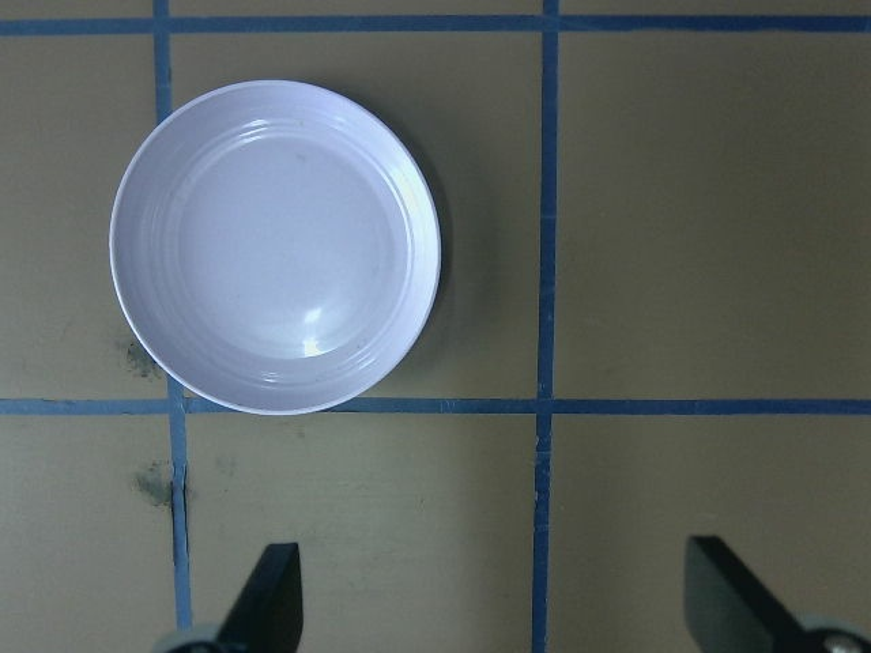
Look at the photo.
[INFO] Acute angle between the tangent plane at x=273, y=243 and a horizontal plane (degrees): 1°
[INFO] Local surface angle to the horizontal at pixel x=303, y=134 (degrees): 22°
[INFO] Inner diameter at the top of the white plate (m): 0.191 metres
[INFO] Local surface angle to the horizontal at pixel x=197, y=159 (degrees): 30°
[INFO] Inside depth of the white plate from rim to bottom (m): 0.023 metres
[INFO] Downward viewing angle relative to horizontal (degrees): 84°
